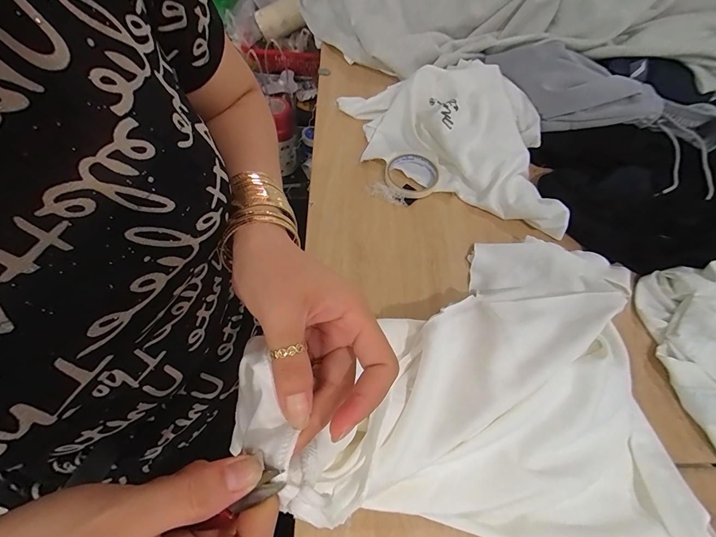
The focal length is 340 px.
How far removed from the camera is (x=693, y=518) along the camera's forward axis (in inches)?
12.55

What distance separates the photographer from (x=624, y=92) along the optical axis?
1.674ft

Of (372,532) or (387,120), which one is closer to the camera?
(372,532)

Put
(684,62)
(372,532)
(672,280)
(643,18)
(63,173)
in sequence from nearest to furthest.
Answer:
(63,173) < (372,532) < (672,280) < (684,62) < (643,18)

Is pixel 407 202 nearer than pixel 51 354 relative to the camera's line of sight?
No

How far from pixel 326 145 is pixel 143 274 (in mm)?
467

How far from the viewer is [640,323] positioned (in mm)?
461

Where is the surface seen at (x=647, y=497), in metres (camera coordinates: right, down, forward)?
(0.293, 0.232, 0.340)

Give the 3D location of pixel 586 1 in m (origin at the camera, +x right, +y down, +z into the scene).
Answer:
(0.402, -0.469, 0.592)

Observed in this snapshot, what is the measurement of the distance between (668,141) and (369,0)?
0.61m

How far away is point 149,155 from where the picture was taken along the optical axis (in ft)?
0.56

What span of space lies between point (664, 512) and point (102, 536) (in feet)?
1.53

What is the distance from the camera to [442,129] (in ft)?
1.78

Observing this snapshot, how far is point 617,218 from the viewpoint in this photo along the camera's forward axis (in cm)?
49.8

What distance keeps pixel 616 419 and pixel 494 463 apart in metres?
0.15

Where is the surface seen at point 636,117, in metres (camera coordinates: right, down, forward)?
(0.415, -0.225, 0.502)

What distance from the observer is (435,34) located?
676 mm

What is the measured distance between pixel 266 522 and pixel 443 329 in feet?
0.80

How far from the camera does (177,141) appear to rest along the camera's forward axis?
0.18 metres

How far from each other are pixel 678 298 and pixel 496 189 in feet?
0.95

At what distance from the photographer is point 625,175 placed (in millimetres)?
521

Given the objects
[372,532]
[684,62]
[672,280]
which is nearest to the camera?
[372,532]
